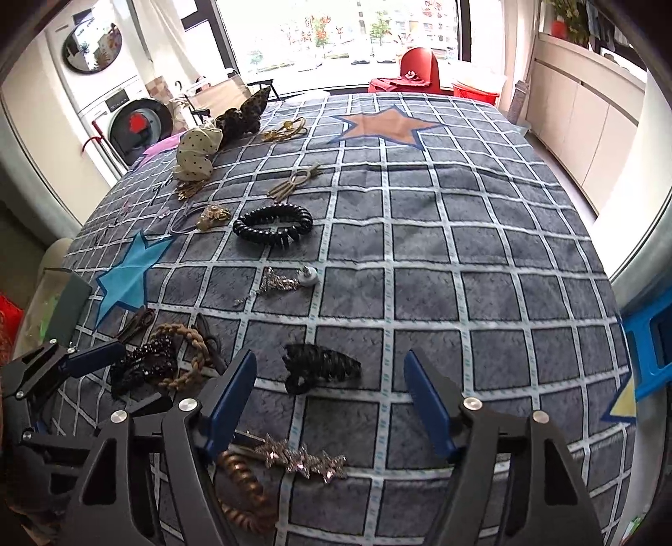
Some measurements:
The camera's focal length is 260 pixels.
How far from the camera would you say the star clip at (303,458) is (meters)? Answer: It's roughly 0.101 m from the lens.
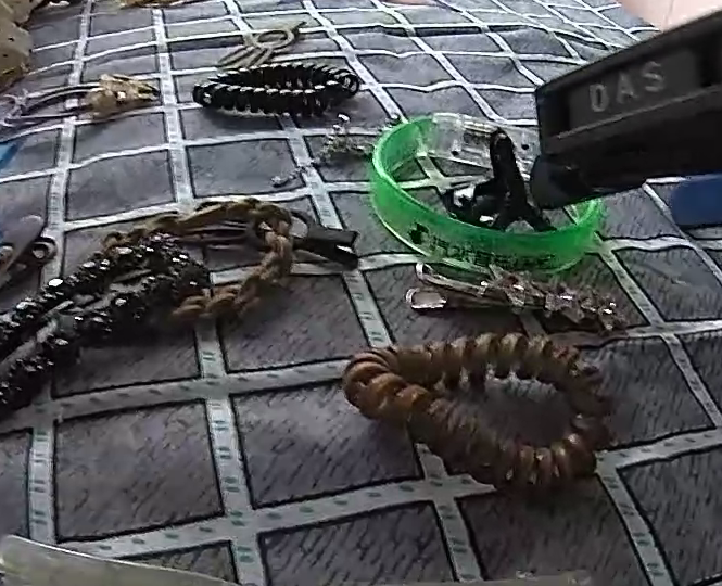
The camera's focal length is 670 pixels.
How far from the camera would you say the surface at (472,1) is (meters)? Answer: It's roughly 0.410 m from the lens.
